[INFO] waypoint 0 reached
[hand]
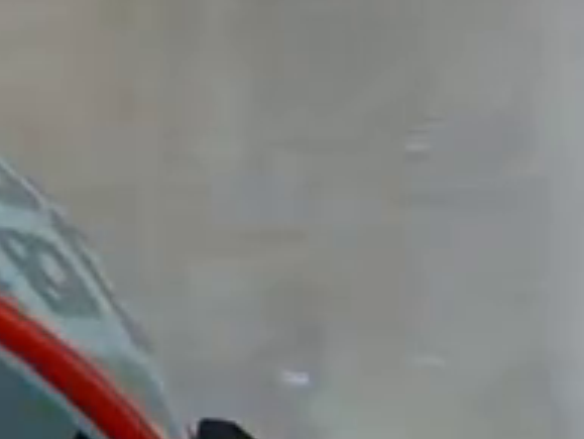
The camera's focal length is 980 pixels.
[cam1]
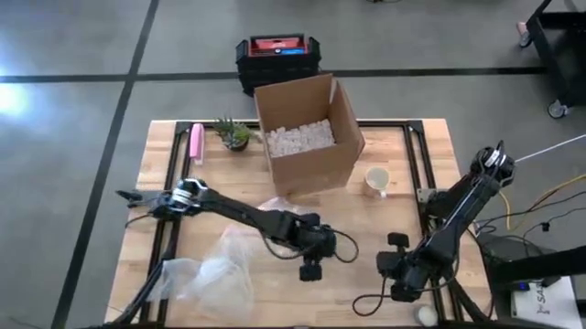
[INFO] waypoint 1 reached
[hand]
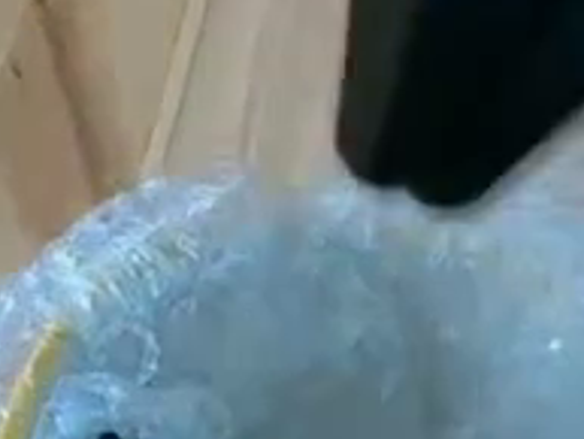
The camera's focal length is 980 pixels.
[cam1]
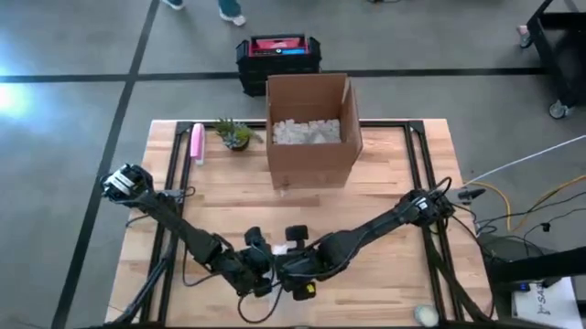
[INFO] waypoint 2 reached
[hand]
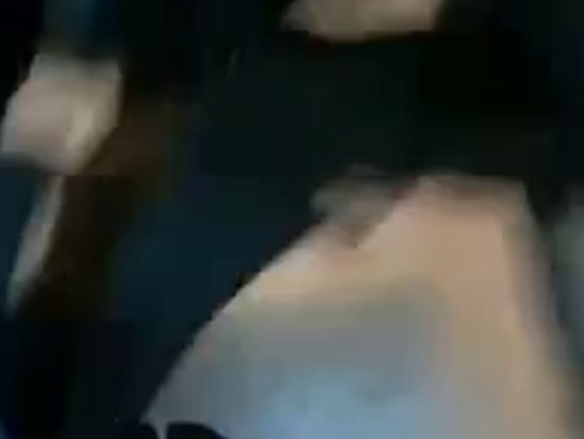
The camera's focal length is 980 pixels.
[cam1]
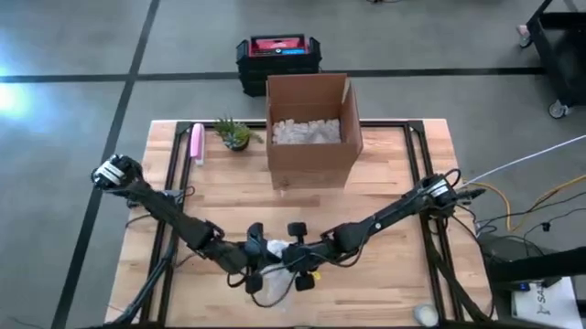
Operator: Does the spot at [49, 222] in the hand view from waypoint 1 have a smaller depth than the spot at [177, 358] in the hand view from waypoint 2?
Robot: No
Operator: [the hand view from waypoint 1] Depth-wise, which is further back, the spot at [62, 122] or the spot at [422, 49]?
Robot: The spot at [62, 122]
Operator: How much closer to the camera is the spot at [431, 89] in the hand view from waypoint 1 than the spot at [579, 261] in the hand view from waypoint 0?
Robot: 16.6 cm
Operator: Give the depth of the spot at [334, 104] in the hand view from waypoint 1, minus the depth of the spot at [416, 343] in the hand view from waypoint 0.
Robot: 7.2 cm
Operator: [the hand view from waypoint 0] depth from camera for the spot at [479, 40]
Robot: 25.3 cm
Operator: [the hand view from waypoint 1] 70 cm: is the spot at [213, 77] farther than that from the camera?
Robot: No
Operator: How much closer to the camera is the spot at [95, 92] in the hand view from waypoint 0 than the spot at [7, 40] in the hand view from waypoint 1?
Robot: 6.0 cm
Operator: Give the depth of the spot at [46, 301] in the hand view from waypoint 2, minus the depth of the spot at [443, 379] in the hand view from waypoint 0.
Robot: -9.7 cm
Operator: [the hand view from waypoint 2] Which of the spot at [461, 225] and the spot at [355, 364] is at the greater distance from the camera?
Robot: The spot at [461, 225]
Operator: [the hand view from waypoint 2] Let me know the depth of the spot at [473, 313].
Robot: 37.5 cm
